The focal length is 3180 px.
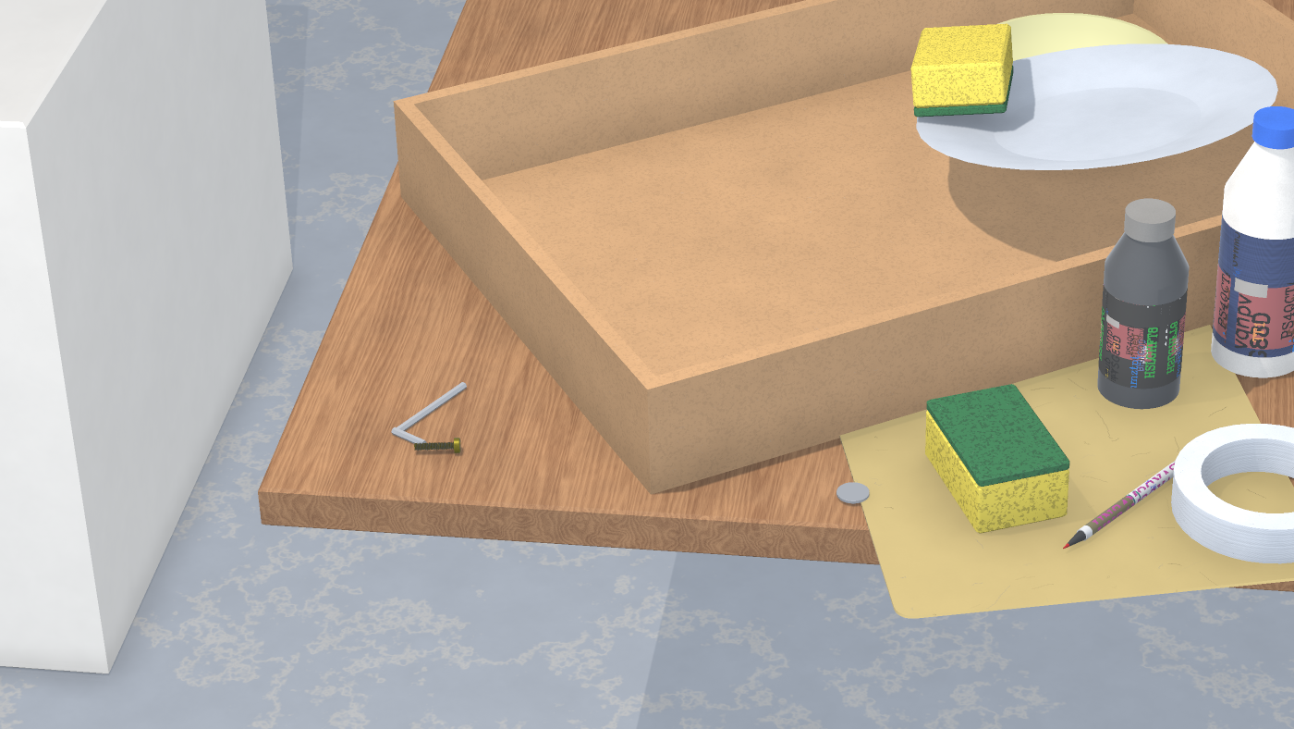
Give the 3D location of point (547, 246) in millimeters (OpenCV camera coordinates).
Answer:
(-67, -79, 2134)

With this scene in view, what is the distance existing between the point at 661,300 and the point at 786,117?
0.258m

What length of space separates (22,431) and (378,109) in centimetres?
125.4

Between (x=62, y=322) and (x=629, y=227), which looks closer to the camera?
(x=629, y=227)

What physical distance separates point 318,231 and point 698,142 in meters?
1.807

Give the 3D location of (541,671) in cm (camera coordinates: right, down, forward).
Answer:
(-10.8, 31.3, 324.8)

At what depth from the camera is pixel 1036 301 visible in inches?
77.01

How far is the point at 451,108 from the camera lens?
2.171 meters

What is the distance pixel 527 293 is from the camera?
2008 millimetres

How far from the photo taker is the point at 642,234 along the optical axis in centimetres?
214.3

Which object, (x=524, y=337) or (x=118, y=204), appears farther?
(x=118, y=204)

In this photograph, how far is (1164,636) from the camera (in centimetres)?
326.9

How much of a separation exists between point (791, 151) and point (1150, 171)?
249 millimetres

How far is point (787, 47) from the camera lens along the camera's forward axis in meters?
2.270

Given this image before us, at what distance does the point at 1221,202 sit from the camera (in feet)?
7.082

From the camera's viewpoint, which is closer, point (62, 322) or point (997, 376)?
point (997, 376)

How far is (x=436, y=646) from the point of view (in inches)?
129.41
